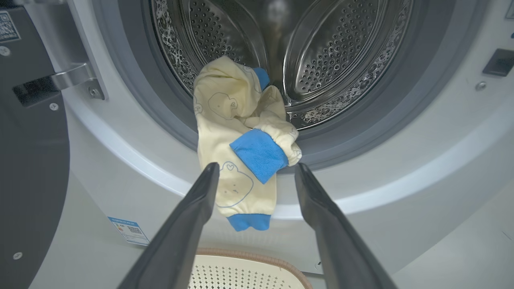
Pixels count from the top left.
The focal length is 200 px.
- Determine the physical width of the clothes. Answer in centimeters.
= 11.9
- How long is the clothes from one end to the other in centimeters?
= 24.5
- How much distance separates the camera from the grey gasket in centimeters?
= 22.3
